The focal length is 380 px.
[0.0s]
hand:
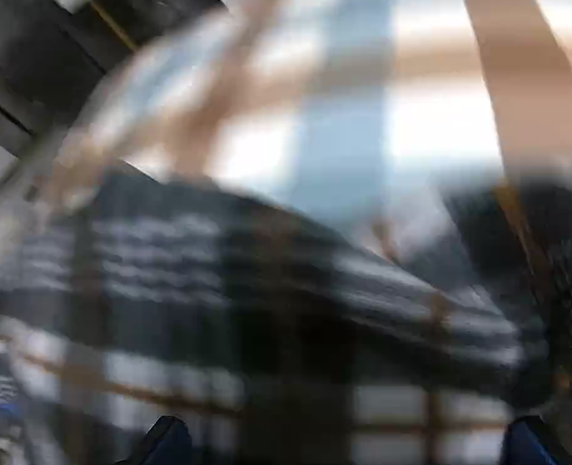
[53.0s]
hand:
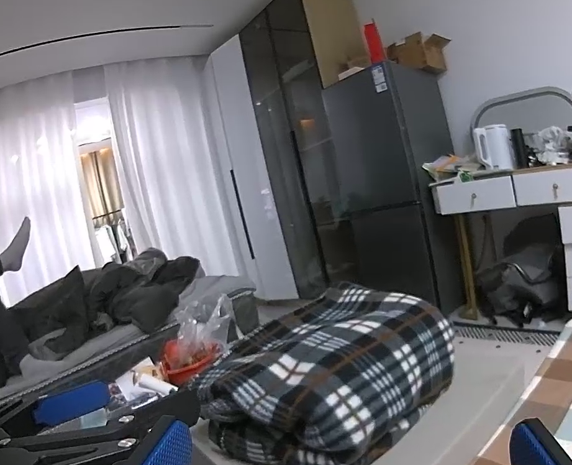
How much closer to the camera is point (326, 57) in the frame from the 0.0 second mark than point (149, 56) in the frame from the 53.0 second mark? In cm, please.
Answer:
245.1 centimetres.
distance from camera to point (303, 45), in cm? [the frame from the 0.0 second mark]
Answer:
Roughly 29.9 centimetres.
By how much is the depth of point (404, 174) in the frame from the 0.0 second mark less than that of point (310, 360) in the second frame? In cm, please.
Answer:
12.6 centimetres.
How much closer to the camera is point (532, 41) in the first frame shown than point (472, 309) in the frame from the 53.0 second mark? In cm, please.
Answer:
148.6 centimetres.
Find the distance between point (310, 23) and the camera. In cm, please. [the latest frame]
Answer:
Roughly 207.2 centimetres.
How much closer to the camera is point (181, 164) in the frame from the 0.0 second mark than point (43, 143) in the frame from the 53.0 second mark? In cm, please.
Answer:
203.6 centimetres.
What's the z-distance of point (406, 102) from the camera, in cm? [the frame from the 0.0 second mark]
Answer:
Roughly 21.6 centimetres.
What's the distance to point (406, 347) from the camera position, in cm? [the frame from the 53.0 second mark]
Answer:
Roughly 33.4 centimetres.
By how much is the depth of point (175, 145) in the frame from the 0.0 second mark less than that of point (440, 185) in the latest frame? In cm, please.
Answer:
129.4 centimetres.
